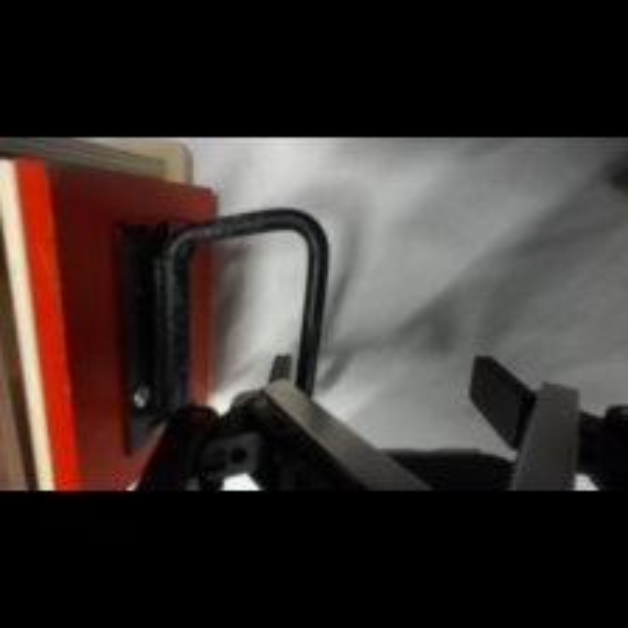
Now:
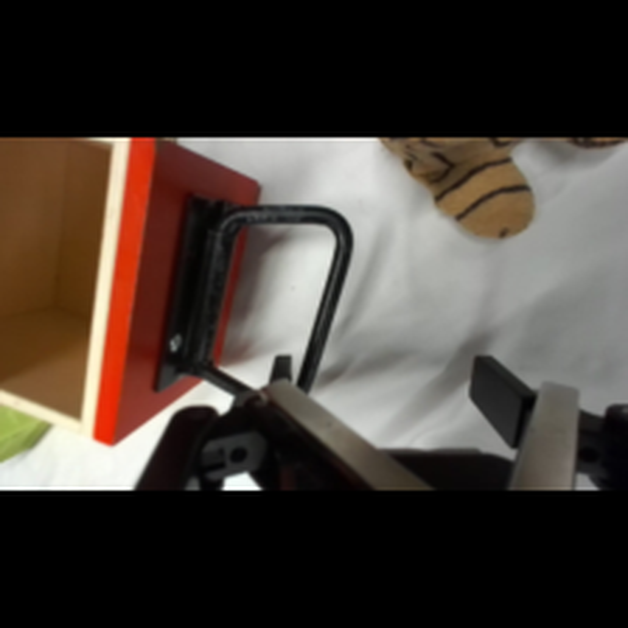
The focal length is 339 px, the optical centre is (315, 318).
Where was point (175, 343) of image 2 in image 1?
moved
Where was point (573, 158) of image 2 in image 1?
out of view
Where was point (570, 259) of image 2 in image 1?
out of view
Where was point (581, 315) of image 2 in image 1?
out of view
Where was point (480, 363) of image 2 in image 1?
on the gripper
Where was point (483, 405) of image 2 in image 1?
on the gripper
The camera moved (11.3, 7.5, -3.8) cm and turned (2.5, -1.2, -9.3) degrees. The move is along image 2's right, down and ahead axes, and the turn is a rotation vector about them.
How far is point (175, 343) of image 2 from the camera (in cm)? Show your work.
Same point in image 1: it moved, so can't triangulate
Depth by eye ≈ 14.6 cm
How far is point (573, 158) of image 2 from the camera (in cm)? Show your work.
Same point in image 1: out of view, so can't triangulate
Depth by eye ≈ 15.2 cm
